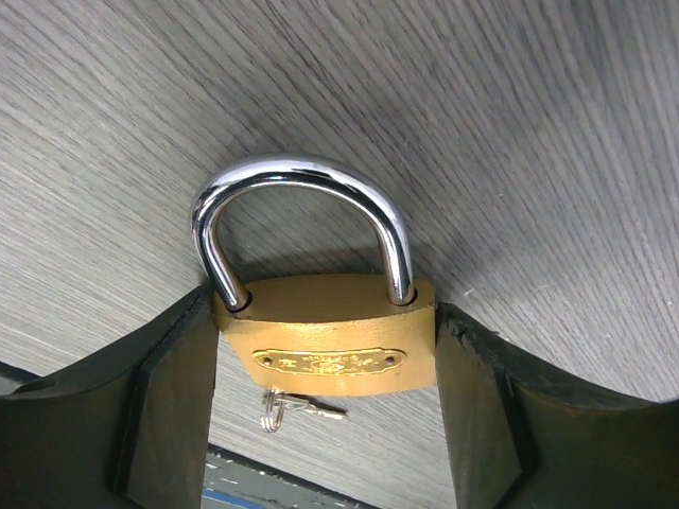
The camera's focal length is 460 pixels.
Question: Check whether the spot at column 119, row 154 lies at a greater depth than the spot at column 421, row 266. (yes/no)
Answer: No.

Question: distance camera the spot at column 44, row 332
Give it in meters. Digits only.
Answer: 0.169

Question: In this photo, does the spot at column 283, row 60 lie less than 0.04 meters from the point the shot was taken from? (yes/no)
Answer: No.

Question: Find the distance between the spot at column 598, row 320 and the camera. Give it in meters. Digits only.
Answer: 0.157

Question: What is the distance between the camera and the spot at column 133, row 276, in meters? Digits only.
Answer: 0.143

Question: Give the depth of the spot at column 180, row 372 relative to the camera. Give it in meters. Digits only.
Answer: 0.100

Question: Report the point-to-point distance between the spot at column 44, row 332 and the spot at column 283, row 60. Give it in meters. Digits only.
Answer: 0.142

